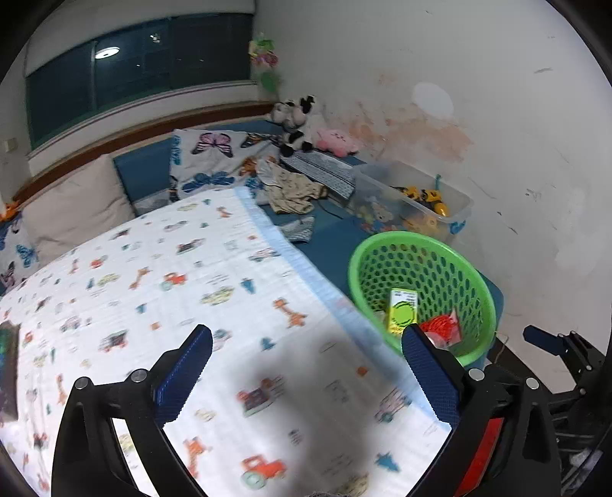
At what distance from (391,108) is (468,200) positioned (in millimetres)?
540

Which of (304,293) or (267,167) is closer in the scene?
(304,293)

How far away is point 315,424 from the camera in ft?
0.64

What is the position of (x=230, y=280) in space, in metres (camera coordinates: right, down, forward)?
(-0.110, 0.030, 0.336)

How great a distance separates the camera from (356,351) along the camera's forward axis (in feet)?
0.86

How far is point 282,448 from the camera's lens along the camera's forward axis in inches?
6.84

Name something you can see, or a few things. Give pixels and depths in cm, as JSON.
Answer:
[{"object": "printed blanket", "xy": [172, 275], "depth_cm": 33.4}, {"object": "carton", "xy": [402, 314], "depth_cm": 38.2}]

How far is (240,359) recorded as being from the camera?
0.25m

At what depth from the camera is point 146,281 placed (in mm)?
319

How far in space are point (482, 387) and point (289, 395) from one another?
207 mm

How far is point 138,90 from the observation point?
1.12 metres

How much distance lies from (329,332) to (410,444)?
0.17 meters

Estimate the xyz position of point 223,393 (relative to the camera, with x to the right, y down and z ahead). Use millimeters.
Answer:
(-87, 143, 212)

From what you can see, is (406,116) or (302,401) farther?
(406,116)

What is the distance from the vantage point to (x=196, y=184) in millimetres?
1014

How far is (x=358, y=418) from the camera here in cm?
20.0

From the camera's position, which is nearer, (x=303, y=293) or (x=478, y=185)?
(x=303, y=293)

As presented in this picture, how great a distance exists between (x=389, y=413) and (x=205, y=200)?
546 mm
